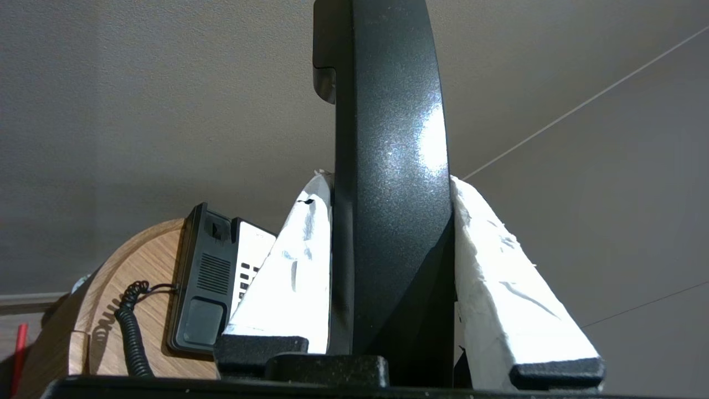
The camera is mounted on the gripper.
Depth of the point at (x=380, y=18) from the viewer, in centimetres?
~11.7cm.

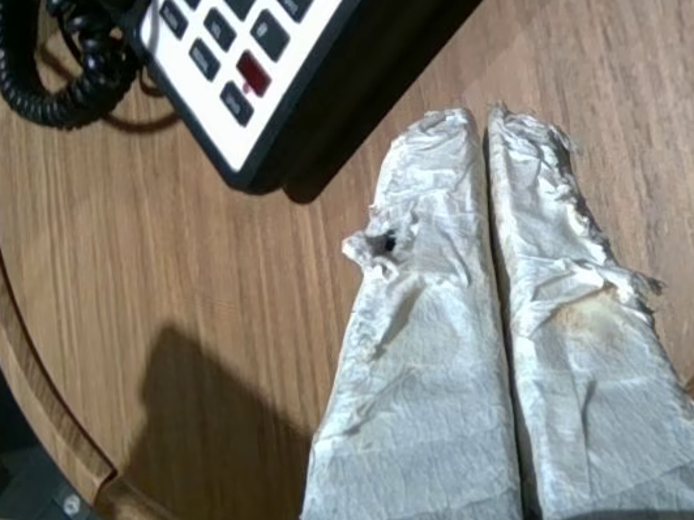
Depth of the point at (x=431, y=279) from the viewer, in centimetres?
~9.1cm.

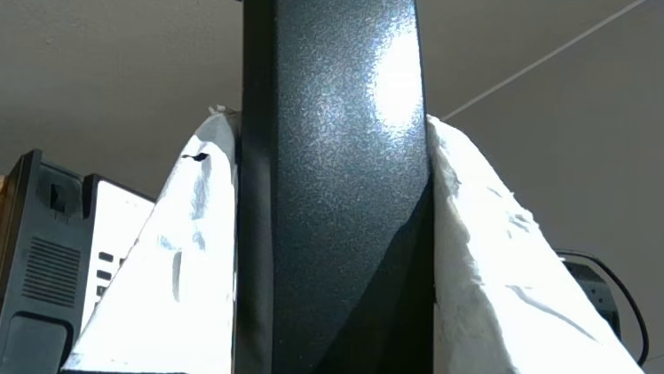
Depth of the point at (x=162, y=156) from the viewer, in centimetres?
~76.6cm.

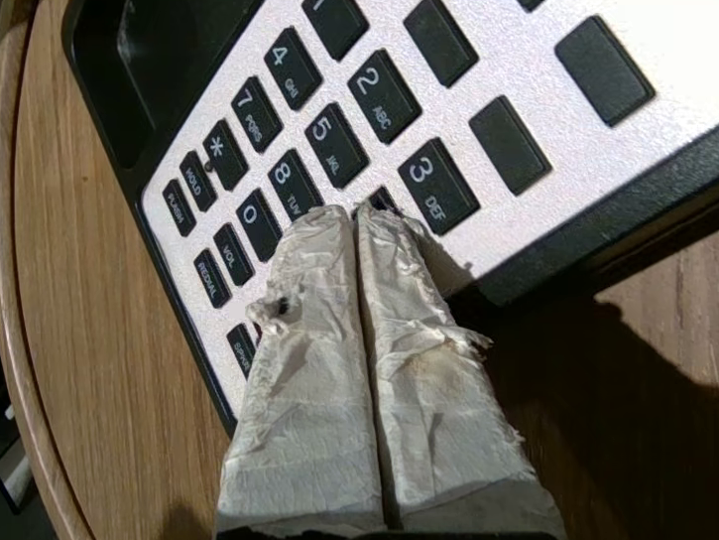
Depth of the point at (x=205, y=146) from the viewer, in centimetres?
~15.7cm.

